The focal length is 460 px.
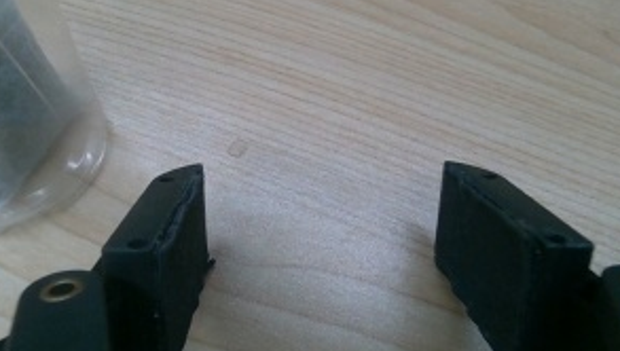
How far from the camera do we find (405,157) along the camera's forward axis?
0.404 feet

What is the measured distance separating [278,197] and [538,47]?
96mm

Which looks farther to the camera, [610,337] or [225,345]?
[225,345]

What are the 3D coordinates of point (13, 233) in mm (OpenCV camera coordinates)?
(-72, 14, 107)

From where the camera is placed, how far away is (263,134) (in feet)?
0.409

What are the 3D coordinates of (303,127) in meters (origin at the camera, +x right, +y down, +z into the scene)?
(-0.002, -0.013, 0.126)

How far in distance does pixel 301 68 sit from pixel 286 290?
6.7cm

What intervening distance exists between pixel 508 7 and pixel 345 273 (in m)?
0.109

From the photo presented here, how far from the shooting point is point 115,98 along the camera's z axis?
0.129m

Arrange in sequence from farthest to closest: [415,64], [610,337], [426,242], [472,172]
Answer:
1. [415,64]
2. [426,242]
3. [472,172]
4. [610,337]

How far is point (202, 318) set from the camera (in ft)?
0.327

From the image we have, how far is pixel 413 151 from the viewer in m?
0.124

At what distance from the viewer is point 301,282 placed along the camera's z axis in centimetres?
10.5

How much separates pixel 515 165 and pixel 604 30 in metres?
0.065

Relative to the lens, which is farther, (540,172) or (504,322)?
(540,172)

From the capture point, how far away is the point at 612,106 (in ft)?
0.443

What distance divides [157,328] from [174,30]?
10.6cm

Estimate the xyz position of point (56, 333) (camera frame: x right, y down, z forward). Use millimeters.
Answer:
(-30, 19, 53)

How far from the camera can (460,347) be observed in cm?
10.0

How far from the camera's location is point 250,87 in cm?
13.3

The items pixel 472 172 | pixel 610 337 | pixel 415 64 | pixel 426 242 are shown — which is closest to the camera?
pixel 610 337

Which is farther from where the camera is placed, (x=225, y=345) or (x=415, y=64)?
(x=415, y=64)
